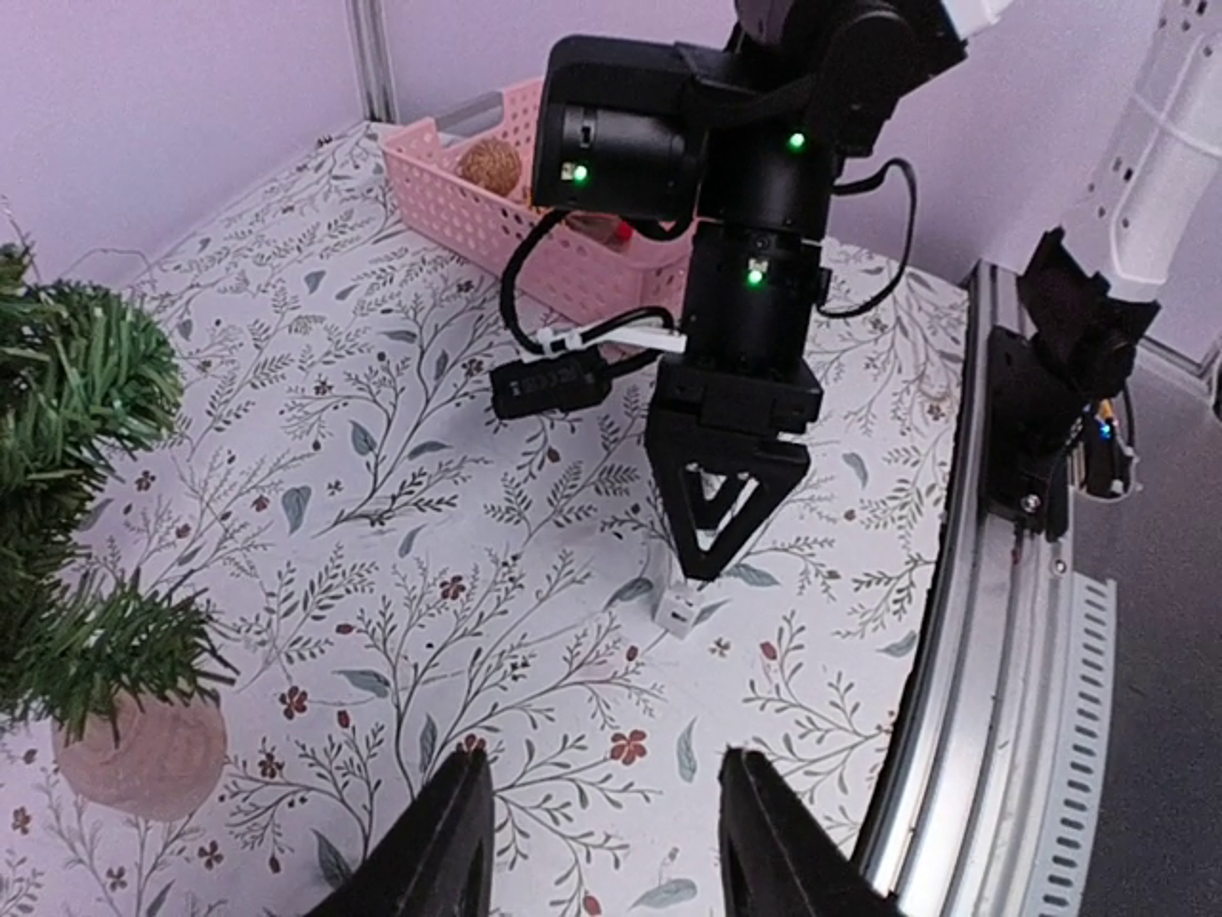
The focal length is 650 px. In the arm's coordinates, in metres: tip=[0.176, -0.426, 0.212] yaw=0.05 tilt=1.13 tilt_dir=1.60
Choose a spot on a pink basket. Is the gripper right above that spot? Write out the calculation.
Pink basket: pixel (575, 276)
Going straight down, the gripper lands at: (584, 855)
Gap right in the picture ≈ -0.013 m
Gap up in the picture ≈ 0.335 m
Picture right, in the arm's axes = (cos(yaw), sin(yaw)) = (cos(0.05), sin(0.05)) = (0.999, 0.050)
Picture up, in the arm's axes = (-sin(yaw), cos(yaw)) = (-0.050, 0.999)
Move = gap right · picture right + gap up · picture up = -0.013 · (0.999, 0.050) + 0.335 · (-0.050, 0.999) = (-0.030, 0.334) m
Target = tip + move = (0.176, -0.426) + (-0.030, 0.334) = (0.146, -0.092) m
Length of the move = √((-0.030)² + 0.334²) = 0.335 m
Lined up (within 0.02 m)? 0.335 ≥ 0.02, so no
